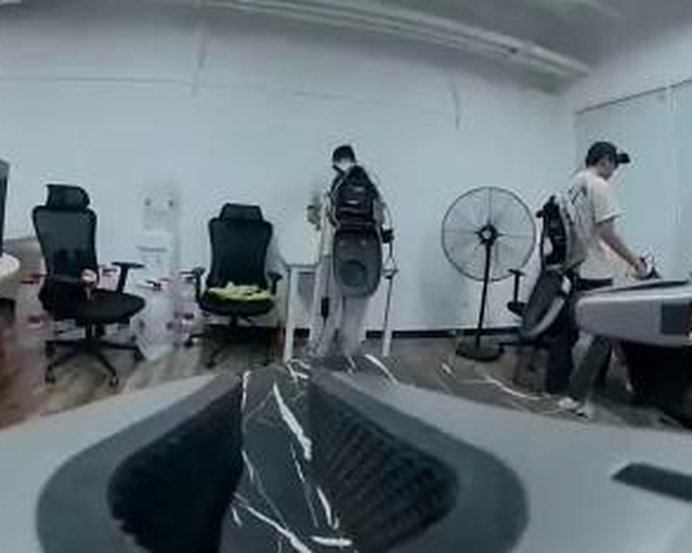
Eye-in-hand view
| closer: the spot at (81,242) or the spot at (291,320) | The spot at (81,242) |
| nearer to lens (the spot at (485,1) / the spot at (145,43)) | The spot at (145,43) |
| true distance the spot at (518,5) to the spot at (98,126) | 13.9 feet |
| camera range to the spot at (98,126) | 7.4 feet |
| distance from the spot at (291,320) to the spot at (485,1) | 11.4 feet |
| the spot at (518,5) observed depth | 9.7 feet |
